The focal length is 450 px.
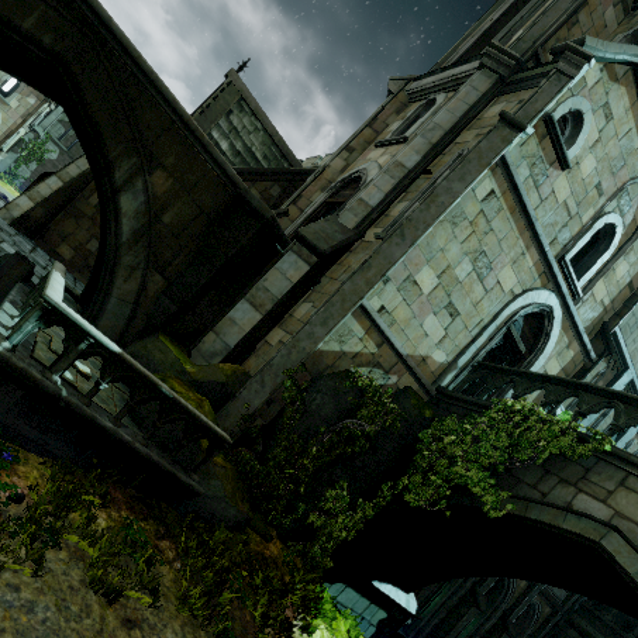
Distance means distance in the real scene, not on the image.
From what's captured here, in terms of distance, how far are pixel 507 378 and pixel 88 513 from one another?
922 cm

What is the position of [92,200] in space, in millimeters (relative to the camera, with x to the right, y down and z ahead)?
(-8174, -4204, 15941)

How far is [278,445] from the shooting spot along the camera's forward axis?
8842 millimetres

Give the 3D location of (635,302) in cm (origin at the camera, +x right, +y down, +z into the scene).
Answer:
(948, -42, 1467)

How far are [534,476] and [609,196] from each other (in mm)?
8400

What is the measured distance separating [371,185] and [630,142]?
681 cm

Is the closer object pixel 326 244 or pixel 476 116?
pixel 326 244

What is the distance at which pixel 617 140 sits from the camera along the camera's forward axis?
41.6 feet

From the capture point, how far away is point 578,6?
1395 centimetres

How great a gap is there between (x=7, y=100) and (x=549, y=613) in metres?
46.7

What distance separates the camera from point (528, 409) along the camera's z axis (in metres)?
9.31

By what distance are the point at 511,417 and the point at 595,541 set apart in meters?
2.85

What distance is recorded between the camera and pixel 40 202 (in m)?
14.7

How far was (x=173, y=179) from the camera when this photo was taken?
32.3 ft

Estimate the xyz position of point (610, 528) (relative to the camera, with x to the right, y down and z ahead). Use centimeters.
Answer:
(463, 339, 738)

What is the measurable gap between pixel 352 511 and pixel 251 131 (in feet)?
53.0

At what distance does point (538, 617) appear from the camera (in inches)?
797

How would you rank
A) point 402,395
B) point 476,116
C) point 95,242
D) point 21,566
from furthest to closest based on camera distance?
point 95,242 > point 476,116 > point 402,395 > point 21,566

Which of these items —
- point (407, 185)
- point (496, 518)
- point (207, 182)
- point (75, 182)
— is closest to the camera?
point (496, 518)

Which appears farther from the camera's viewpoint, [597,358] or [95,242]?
[95,242]

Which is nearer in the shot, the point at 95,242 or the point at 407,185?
the point at 407,185

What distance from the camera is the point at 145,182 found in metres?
9.51

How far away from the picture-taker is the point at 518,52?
13484 millimetres
